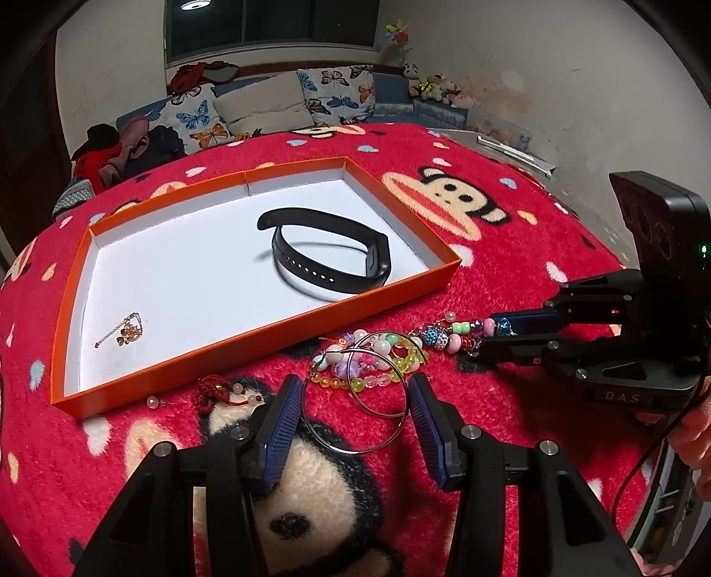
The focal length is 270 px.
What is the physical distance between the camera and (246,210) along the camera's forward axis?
0.783 ft

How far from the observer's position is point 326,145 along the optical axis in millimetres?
366

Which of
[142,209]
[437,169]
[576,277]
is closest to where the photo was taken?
[142,209]

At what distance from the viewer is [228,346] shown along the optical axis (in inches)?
5.00

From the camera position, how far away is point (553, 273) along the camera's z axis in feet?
0.775

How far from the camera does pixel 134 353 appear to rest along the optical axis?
0.138m

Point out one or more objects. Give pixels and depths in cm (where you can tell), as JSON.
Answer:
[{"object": "black wristband", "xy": [331, 255], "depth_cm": 21.3}, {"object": "orange box lid", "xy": [249, 340], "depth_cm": 13.2}, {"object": "small gold chain", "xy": [127, 331]}, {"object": "loose pearl stud", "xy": [153, 402], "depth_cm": 12.0}, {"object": "colourful charm bead bracelet", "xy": [445, 337]}]

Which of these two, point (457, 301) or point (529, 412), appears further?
point (457, 301)

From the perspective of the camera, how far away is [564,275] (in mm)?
237

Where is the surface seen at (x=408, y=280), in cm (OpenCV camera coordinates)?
(3.3, -1.8, 16.8)

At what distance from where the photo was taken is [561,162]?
1.250 metres

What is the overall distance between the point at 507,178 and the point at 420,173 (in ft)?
0.573

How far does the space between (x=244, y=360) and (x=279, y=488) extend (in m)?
0.073

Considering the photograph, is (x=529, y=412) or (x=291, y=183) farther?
(x=291, y=183)

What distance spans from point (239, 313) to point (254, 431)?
107 millimetres

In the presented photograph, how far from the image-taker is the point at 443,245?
19.8 cm

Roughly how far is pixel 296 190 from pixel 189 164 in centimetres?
21.4

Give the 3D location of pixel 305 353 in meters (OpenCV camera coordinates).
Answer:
(-0.030, 0.027, 0.159)
